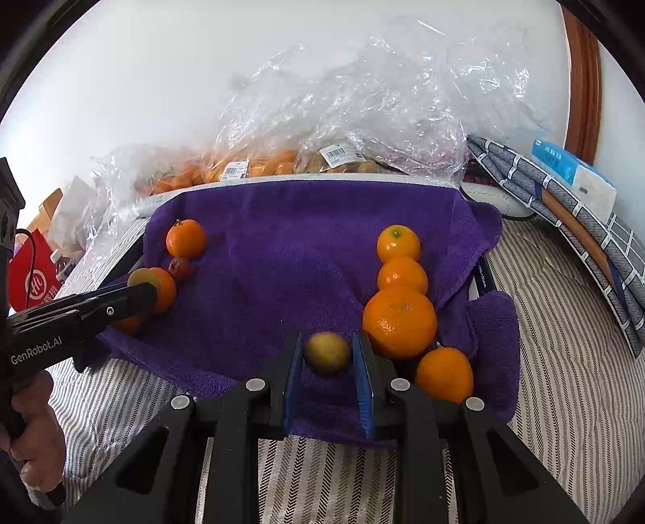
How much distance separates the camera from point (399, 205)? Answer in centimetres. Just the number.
21.8

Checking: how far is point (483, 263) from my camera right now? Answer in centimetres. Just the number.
14.2

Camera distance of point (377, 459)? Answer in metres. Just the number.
0.099

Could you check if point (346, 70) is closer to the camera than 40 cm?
Yes.

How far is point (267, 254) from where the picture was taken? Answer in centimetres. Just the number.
20.7

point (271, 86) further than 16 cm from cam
Yes.

